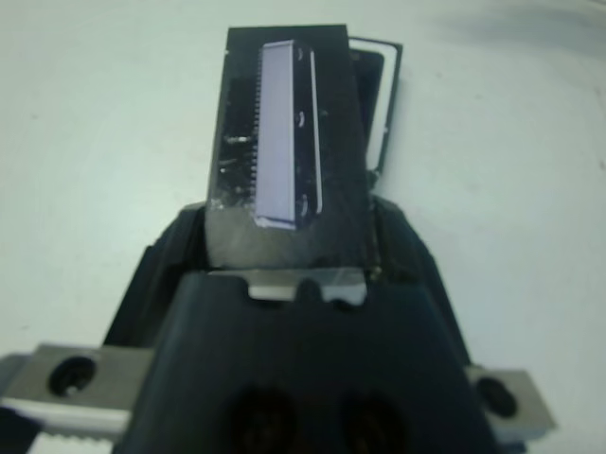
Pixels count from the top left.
**Along the viewing direction, how far away is the box @ x=381, y=105? A rough figure will do. Answer in a sentence.**
The box @ x=381, y=105 sits about 16 centimetres away.

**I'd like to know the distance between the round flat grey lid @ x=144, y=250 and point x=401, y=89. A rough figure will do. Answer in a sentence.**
I can't spot any round flat grey lid.

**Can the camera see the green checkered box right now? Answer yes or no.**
no

